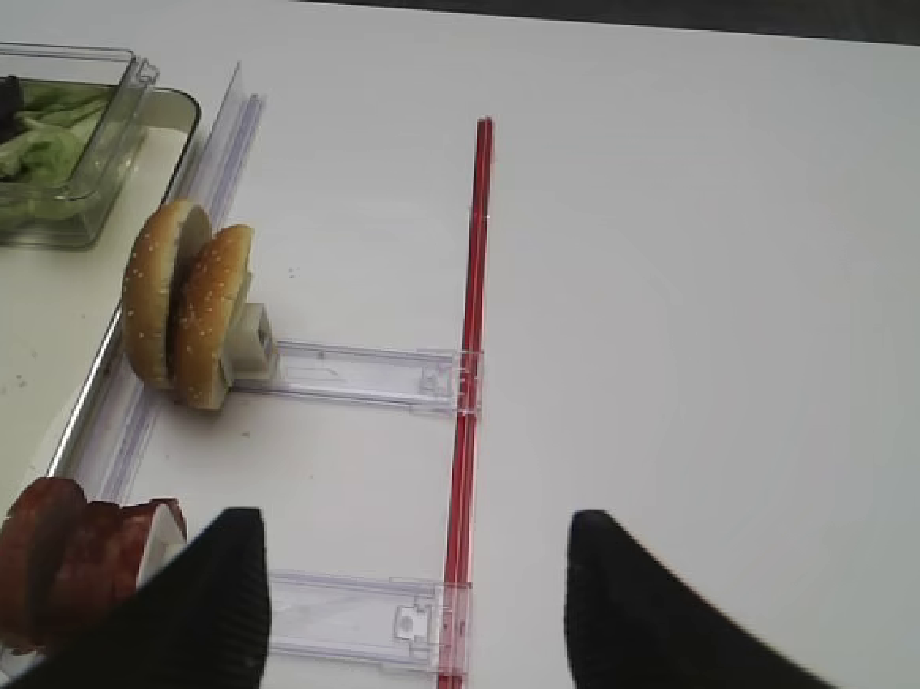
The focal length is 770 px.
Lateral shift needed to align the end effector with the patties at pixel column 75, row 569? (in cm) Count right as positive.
-12.6
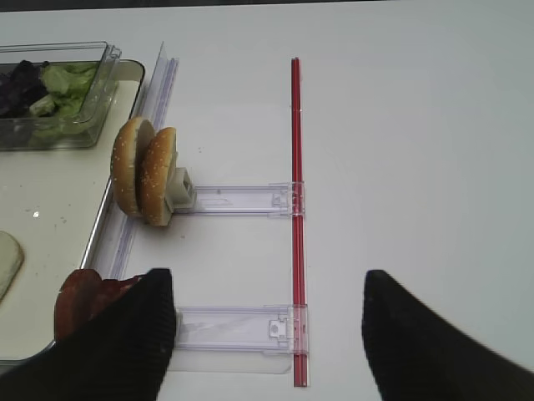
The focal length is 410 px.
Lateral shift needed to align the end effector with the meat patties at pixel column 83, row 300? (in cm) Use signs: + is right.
-13.2
